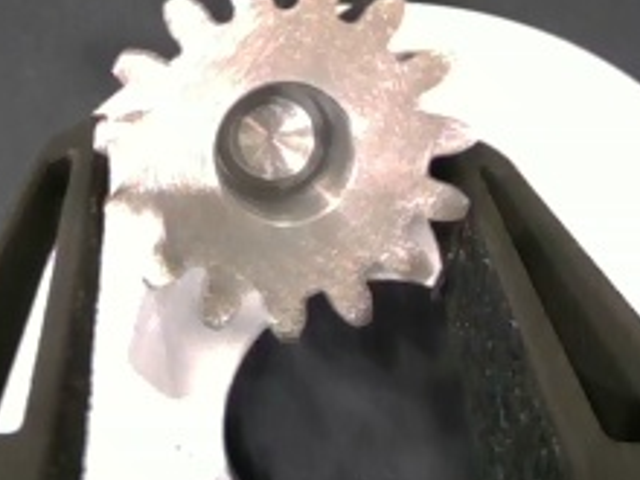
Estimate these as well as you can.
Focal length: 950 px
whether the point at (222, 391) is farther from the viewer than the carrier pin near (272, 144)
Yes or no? Yes.
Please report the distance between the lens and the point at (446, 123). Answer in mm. It's about 110mm away.
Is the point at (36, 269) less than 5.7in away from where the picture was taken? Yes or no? Yes.
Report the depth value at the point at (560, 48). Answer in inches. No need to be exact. 6in.
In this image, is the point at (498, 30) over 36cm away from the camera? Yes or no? No.
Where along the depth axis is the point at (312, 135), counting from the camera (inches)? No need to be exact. It's about 4in away.
